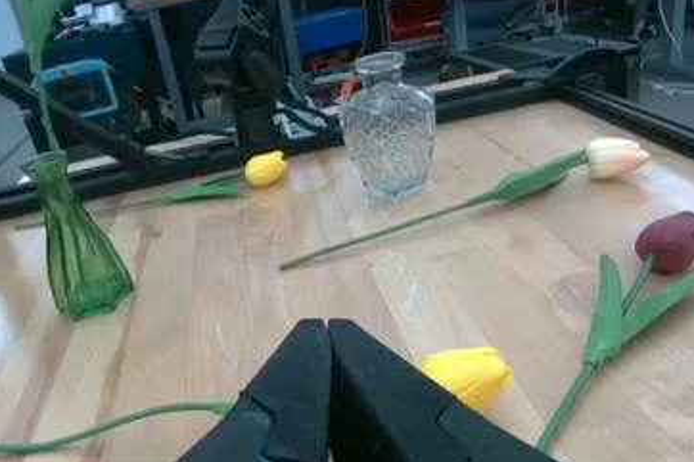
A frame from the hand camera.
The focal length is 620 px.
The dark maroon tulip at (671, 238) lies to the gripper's right.
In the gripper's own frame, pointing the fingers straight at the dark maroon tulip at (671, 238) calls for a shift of 241 millimeters right and 82 millimeters down.
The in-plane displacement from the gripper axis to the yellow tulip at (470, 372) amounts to 87 millimeters right and 114 millimeters down.
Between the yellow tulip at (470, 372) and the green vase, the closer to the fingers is the yellow tulip.
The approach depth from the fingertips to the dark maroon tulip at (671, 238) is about 266 millimeters.
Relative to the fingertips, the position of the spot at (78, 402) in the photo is lower.
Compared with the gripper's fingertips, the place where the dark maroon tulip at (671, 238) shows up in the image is higher.
